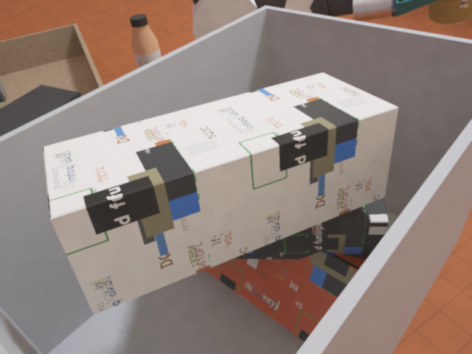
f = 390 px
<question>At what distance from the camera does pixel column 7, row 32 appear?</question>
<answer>Approximately 117.9 centimeters</answer>
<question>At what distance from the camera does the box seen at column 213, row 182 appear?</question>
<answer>Approximately 21.1 centimeters</answer>
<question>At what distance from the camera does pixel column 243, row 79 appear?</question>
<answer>Approximately 45.1 centimeters</answer>
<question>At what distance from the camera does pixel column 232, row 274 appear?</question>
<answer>Approximately 39.5 centimeters</answer>
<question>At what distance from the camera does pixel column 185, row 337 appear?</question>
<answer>Approximately 38.2 centimeters</answer>
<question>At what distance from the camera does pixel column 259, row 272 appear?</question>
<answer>Approximately 37.3 centimeters</answer>
